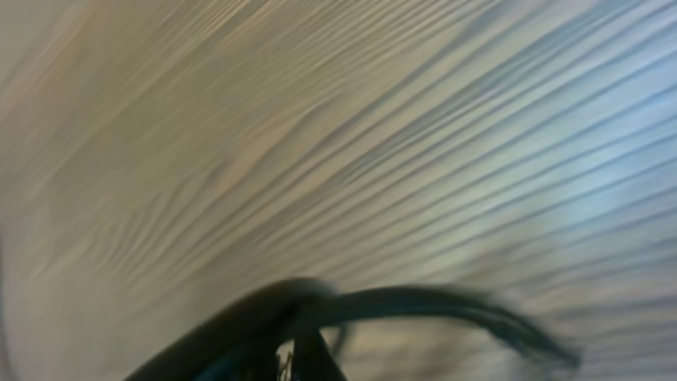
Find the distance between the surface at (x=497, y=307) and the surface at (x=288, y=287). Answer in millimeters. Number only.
113
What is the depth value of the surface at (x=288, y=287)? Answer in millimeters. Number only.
263
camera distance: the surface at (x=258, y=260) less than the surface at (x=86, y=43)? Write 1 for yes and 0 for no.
1
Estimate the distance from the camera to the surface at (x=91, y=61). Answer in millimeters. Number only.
412
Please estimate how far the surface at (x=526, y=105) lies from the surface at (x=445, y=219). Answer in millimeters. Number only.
59
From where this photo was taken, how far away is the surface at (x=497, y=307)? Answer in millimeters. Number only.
201
